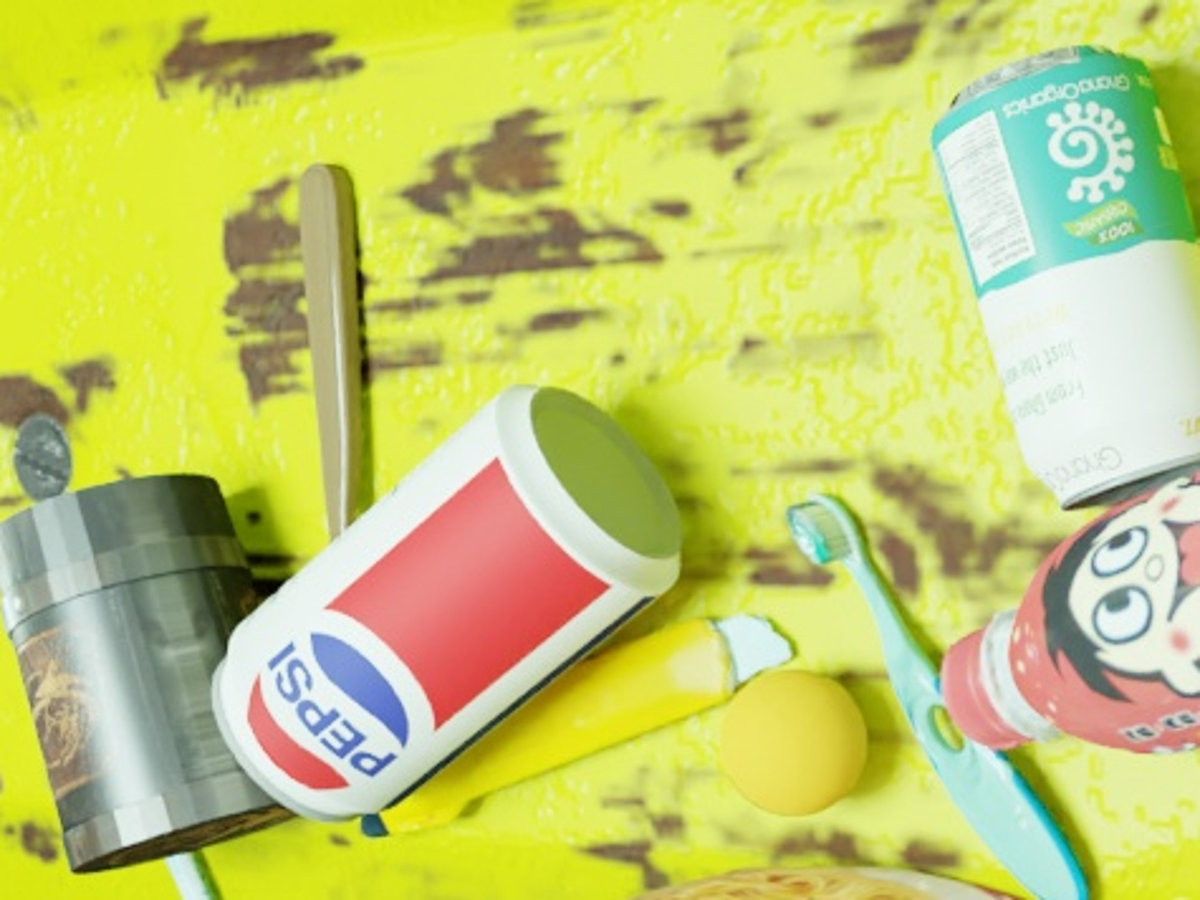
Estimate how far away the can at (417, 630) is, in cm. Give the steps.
Edges: (238, 761), (639, 446)
Actual size ~ 14.4 cm
Apparent size = sqrt((639 - 238)**2 + (761 - 446)**2) = 510 px
Focal length ~ 2320 px
Depth = focal length * actual size / apparent size = 2320 * 14.4 / 510 = 65.5 cm
